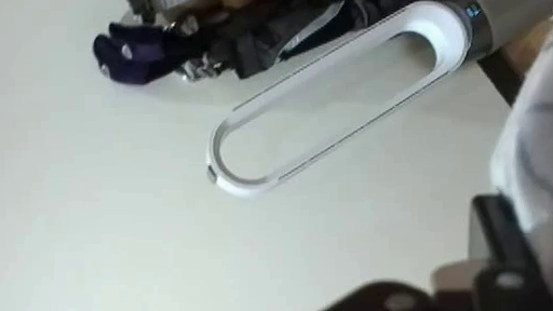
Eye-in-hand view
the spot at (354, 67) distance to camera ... 215 centimeters.
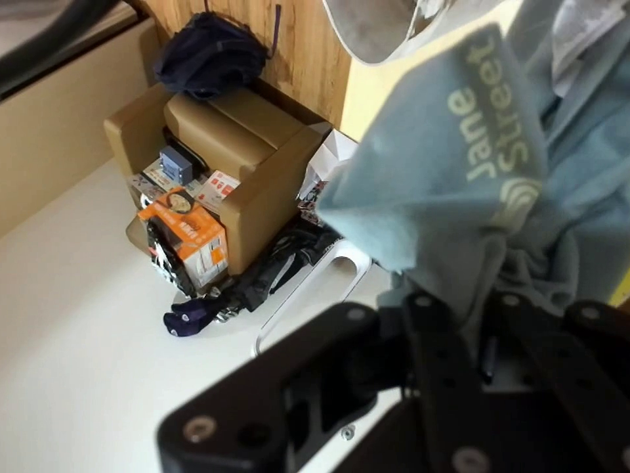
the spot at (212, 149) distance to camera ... 224 centimeters.
